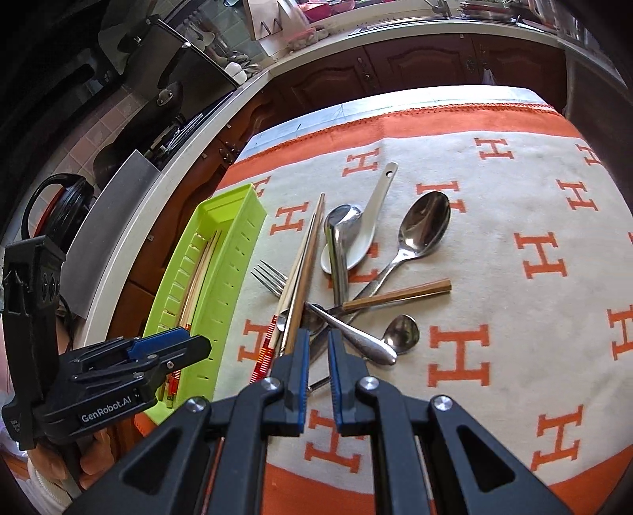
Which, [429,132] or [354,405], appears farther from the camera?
[429,132]

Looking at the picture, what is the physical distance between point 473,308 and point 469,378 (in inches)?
2.03

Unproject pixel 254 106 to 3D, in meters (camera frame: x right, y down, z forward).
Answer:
(-0.198, -0.527, 0.615)

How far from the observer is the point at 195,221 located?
0.324m

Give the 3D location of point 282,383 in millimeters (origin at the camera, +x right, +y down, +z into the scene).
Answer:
(-12, 39, 80)

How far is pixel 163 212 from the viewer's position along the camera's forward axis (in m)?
0.406

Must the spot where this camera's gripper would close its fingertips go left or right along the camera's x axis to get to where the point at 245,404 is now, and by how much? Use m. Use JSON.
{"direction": "left", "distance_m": 0.024}

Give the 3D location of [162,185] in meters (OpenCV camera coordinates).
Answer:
(-0.305, -0.172, 0.382)

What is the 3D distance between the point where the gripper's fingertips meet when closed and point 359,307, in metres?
0.064

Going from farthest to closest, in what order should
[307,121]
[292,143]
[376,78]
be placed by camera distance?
[376,78]
[307,121]
[292,143]

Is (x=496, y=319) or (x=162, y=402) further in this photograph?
(x=162, y=402)

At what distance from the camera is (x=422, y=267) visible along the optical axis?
7.28 inches

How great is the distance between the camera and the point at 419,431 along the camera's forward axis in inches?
2.43

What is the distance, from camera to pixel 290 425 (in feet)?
0.214

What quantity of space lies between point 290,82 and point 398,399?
37.66 inches

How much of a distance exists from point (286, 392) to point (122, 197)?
0.505 m

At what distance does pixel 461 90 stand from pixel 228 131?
563 millimetres

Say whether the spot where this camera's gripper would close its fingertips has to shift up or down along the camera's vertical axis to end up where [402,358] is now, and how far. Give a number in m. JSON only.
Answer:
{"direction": "down", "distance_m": 0.025}

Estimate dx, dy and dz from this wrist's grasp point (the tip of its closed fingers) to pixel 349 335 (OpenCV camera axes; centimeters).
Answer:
(2.3, 1.1, 4.8)

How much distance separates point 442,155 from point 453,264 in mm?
145

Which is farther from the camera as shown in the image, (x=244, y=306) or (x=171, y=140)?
(x=171, y=140)

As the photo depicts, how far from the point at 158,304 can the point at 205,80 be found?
823 millimetres

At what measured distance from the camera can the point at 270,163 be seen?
15.10 inches

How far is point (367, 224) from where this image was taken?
21.7cm

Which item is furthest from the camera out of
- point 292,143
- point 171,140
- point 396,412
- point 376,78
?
point 376,78

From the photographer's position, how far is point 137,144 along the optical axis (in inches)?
19.79

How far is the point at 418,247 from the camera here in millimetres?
183
